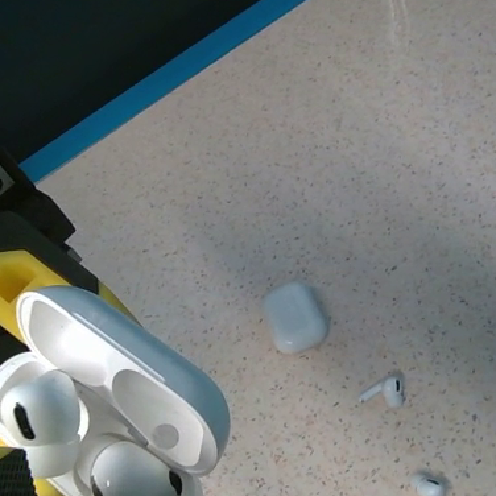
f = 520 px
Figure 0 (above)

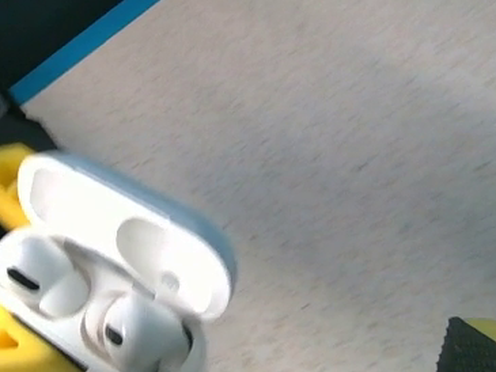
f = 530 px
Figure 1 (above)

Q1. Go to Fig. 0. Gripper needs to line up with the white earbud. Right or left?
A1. Right.

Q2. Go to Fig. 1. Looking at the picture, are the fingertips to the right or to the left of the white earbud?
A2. Right.

